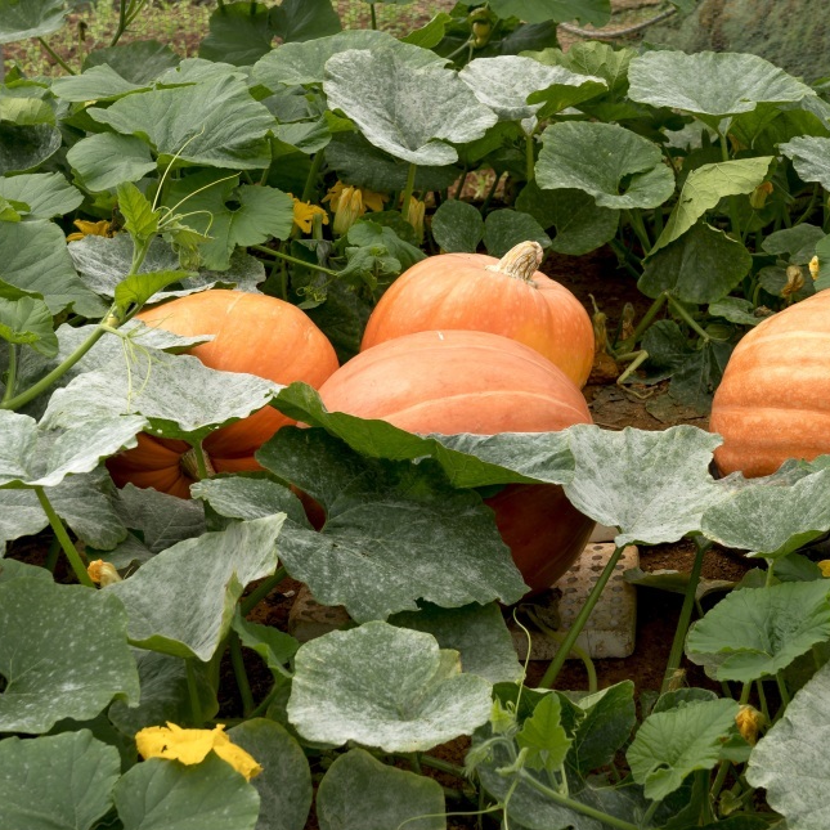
am i right that the wilted yellow blossom at (x=193, y=748) is further from camera than the point at (x=28, y=115)
(Y/N)
=> N
distance from camera to the green pumpkin leaf at (x=369, y=524)? Give it in cm. A rough figure will do. Don't use digits.
=> two hundred sixteen centimetres
Give me the depth of the point at (x=683, y=443). Give it in cm. A rough figure will do. Don't use digits.
=> two hundred twenty-nine centimetres
Under 90 centimetres from the camera, the point at (x=169, y=614)? (Y/N)
=> N
Distance between the green pumpkin leaf at (x=369, y=524) and the wilted yellow blossom at (x=193, y=748) please
Give it in cm. A rough figure will do. Don't use digits.
=> forty-two centimetres
Between the point at (x=169, y=614) and the point at (x=28, y=115), how far is it? Give it in cm. A rough figure will do. Don't use digits.
=> one hundred thirty centimetres
